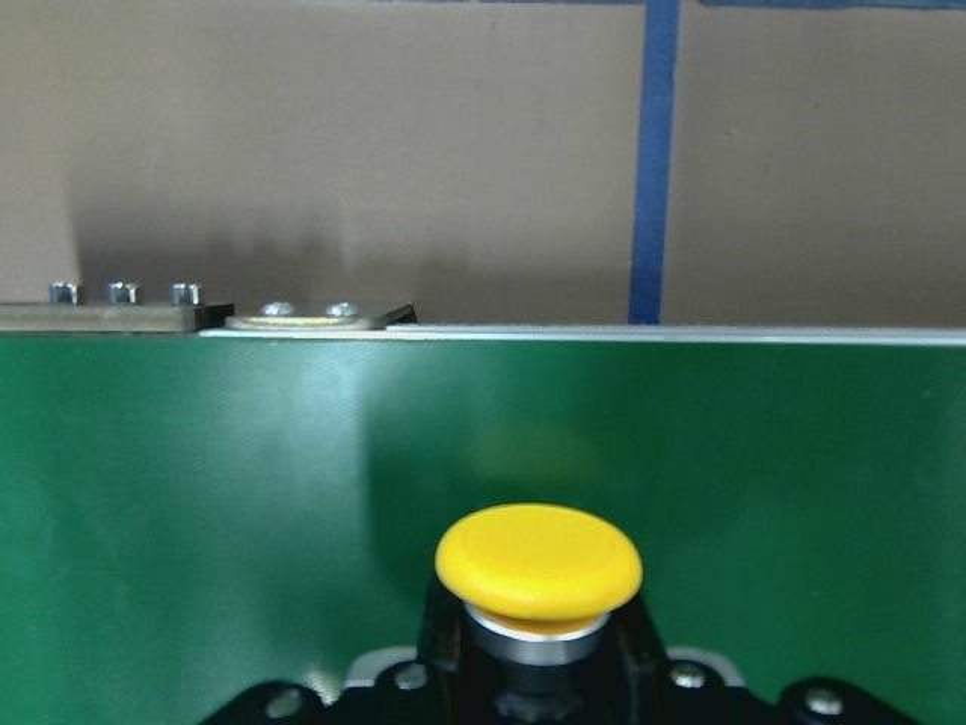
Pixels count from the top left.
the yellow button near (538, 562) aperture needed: 0.038 metres
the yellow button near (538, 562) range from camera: 0.127 metres
